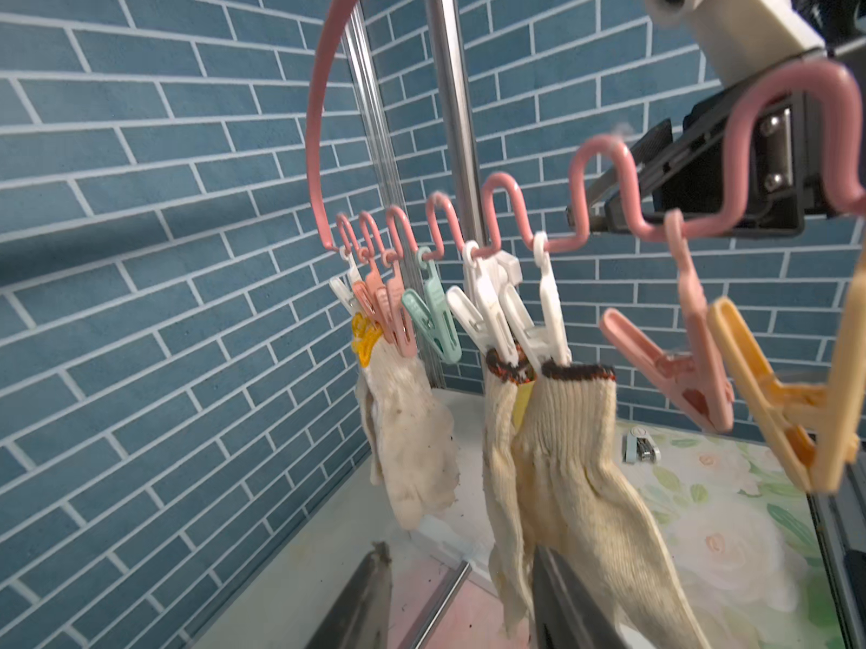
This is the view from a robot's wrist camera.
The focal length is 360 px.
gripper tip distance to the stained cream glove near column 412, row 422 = 9 inches
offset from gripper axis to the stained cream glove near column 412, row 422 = left: 2 inches / down: 4 inches
